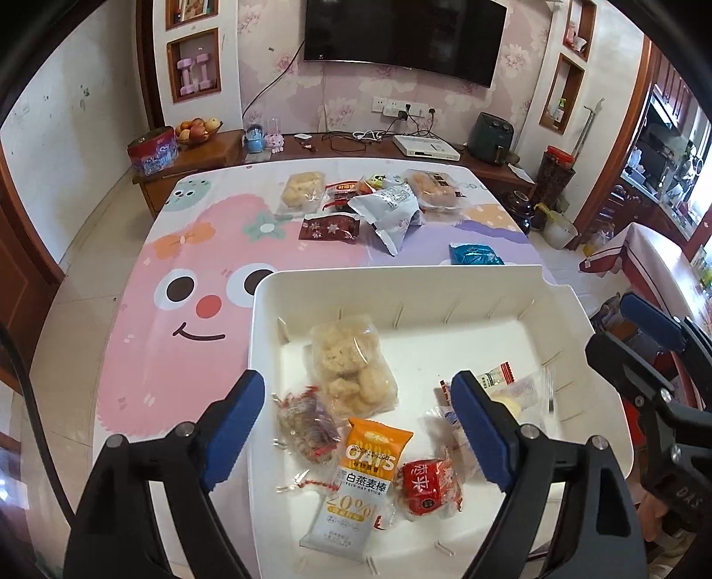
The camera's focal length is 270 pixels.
Operator: the camera and the white bin at <263, 330> more than 10 cm apart?
1. Yes 2. No
Robot: 1
Operator: What's the depth to pixel <232, 107>?
1. 210 cm 2. 105 cm
Robot: 2
Operator: How far away from the viewer does pixel <225, 281> sit?
1. 31 cm 2. 62 cm
Robot: 1
Operator: Does pixel <197, 138> appear closer to the camera than pixel <304, 128> in this picture?
1. Yes 2. No
Robot: 1
